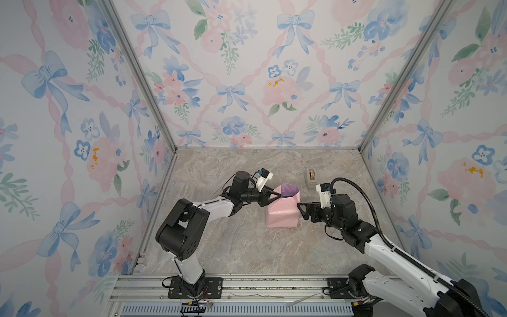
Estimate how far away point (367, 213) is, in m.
0.968
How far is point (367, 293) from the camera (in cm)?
64.7
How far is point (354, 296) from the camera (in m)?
0.730
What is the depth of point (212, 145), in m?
1.262
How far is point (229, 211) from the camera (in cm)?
67.6
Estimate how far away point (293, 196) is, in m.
0.849
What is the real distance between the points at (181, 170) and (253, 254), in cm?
62.9
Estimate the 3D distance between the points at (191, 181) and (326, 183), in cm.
70.8
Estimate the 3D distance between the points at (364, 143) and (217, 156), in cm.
91.8
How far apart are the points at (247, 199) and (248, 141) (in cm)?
55.2
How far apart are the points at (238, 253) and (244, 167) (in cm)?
48.5
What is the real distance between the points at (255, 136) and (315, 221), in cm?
67.4
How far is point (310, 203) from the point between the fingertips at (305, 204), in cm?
10.0
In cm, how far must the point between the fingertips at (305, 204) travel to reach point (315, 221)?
11.0
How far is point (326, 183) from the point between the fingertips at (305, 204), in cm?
14.6
